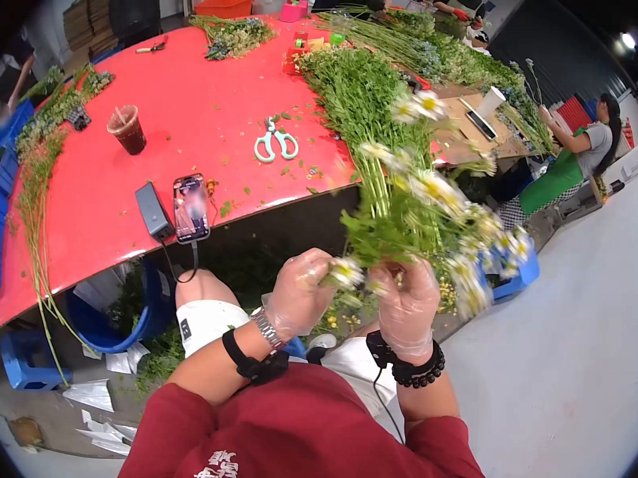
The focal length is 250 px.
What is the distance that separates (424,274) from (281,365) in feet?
0.821

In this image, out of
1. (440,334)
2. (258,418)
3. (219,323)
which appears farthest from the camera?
(440,334)

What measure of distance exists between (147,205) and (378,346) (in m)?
0.505

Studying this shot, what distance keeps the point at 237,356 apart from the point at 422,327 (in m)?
0.249

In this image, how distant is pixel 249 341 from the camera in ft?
1.041

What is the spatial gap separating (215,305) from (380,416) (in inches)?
20.49

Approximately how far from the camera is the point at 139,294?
0.754 m

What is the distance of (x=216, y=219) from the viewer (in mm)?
491

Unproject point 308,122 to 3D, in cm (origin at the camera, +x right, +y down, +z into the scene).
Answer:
(-3.1, -32.5, 63.2)

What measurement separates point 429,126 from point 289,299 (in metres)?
0.734

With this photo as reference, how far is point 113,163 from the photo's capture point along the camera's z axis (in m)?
0.475

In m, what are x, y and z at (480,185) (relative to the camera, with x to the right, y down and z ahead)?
(1.346, -0.466, 1.699)

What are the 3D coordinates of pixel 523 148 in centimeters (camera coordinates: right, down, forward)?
(117.8, -54.5, 97.6)

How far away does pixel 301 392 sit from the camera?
12.94 inches

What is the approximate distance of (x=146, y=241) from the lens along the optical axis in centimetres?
45.2

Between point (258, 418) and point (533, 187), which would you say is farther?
point (533, 187)

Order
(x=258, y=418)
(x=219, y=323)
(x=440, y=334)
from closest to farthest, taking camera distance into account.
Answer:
(x=258, y=418)
(x=219, y=323)
(x=440, y=334)

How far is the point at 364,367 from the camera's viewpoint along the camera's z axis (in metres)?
0.569

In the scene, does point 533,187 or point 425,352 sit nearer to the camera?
point 425,352

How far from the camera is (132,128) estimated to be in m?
0.411

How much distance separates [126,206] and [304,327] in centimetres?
49.3

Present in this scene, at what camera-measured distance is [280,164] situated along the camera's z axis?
1.838 ft
